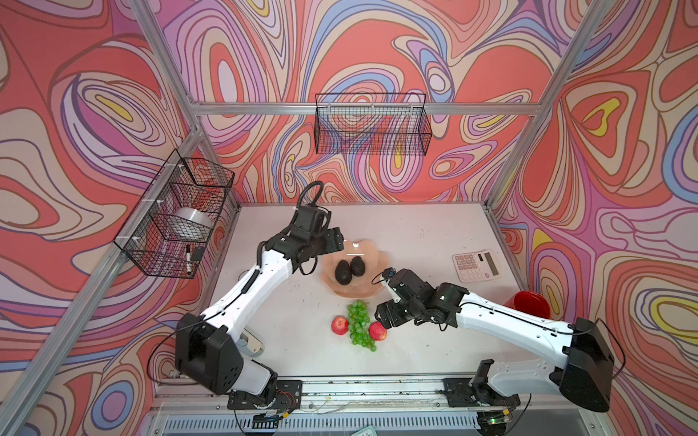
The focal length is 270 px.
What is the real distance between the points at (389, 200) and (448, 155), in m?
0.33
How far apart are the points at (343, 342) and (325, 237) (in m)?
0.36
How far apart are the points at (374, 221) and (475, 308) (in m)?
0.73
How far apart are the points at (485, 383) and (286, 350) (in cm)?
55.9
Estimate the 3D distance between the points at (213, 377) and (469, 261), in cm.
90.9
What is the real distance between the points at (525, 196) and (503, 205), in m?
0.15
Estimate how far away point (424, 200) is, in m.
1.28
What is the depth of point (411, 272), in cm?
61.7
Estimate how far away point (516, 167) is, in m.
1.10
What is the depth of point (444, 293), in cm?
57.2
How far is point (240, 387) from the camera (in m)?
0.55
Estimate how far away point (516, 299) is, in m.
0.79
